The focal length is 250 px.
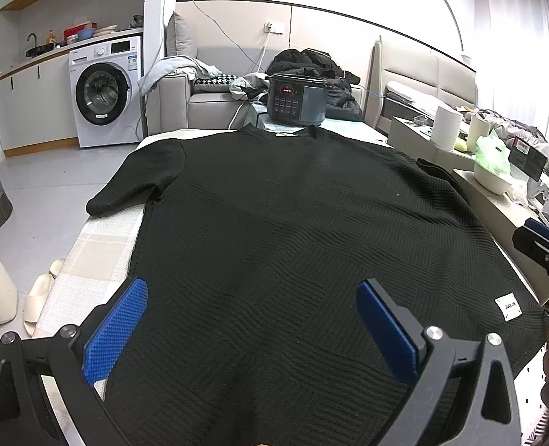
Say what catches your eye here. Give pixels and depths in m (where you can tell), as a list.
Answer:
- dark rice cooker [297, 99]: 1.085 m
- white label [507, 307]

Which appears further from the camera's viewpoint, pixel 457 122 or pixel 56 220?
pixel 56 220

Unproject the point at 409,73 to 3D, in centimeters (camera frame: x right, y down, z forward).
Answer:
(171.4, -178.3, 233.8)

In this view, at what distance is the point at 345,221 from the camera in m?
0.384

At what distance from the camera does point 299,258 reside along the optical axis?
311 mm

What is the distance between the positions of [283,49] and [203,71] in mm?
1027

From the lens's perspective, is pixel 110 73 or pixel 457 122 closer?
pixel 457 122

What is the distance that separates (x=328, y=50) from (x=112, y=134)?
2353 millimetres

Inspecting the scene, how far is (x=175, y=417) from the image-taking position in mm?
142

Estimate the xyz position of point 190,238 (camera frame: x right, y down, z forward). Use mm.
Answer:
(-108, 21, 313)

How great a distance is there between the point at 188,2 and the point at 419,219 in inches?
103.10

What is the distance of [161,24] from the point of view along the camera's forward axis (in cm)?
134.8

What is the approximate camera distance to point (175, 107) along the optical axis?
154.2cm

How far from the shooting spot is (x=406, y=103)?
2.102 metres

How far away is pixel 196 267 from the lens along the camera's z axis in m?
0.278

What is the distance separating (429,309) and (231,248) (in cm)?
26.7

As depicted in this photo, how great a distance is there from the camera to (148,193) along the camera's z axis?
1.294 feet

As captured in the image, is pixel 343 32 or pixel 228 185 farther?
pixel 343 32
